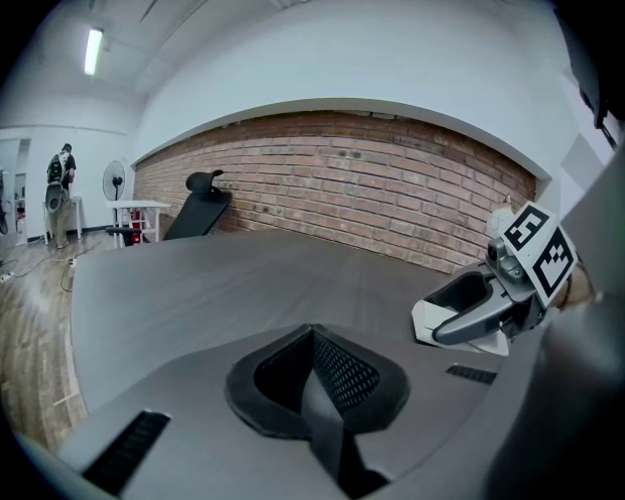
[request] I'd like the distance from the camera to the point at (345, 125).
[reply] ~63.7 centimeters
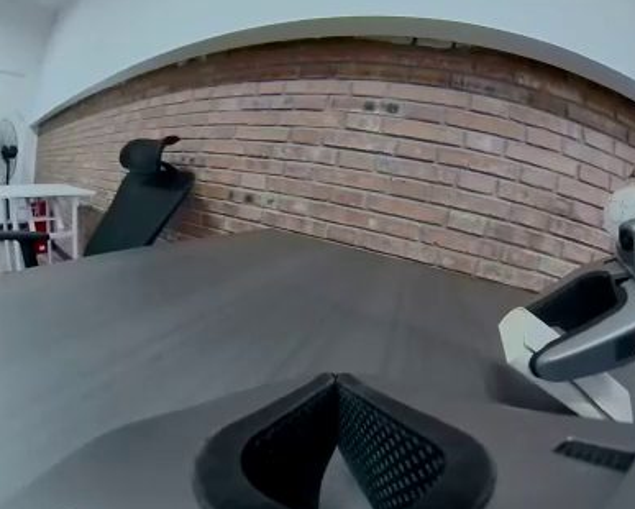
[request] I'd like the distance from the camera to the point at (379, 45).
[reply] ~63.2 centimeters
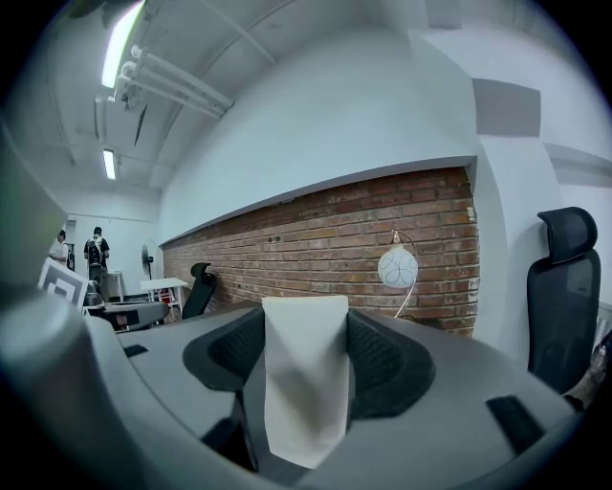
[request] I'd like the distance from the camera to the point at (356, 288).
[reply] ~67.2 centimeters
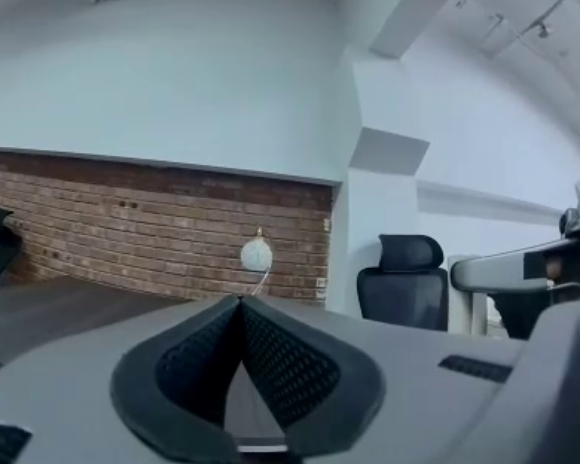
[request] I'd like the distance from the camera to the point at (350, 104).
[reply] ~101.9 centimeters
